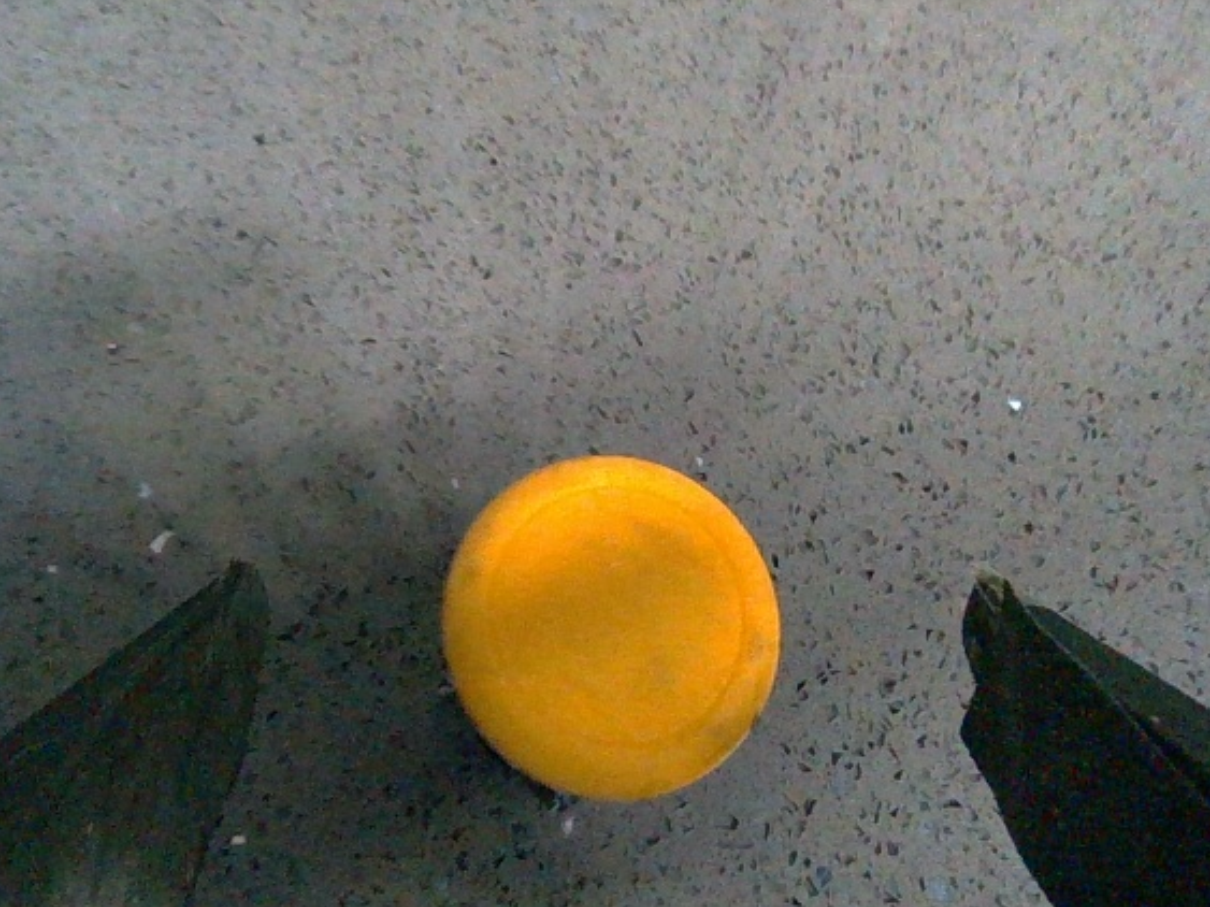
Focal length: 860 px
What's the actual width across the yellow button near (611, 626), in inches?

around 1.4 in

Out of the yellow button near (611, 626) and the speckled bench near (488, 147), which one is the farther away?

the speckled bench

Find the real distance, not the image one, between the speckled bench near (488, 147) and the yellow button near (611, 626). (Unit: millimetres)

around 151 mm

